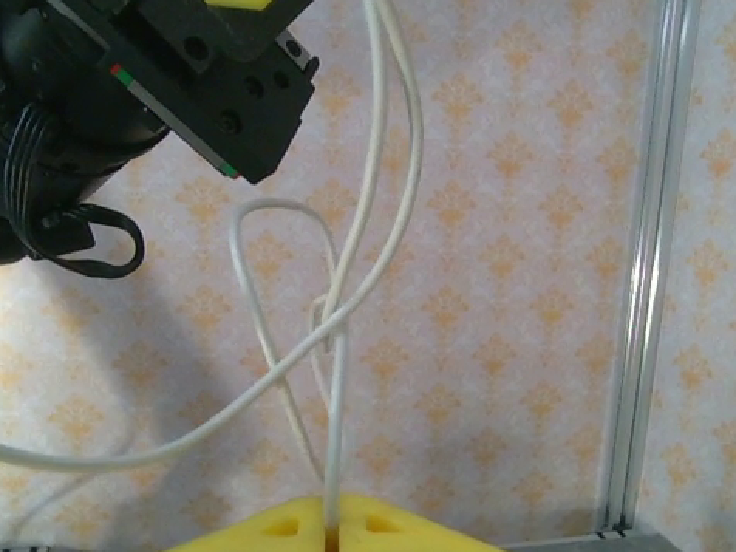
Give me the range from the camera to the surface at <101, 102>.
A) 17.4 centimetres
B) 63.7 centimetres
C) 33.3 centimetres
A)
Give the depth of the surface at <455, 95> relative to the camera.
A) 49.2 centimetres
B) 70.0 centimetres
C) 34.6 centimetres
B)
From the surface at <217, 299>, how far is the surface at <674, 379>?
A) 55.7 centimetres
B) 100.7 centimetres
A)
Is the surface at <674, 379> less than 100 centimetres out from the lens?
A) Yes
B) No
A)
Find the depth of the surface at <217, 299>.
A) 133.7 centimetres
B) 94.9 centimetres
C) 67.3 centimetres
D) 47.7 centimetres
C)
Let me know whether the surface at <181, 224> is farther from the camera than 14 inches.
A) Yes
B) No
A)
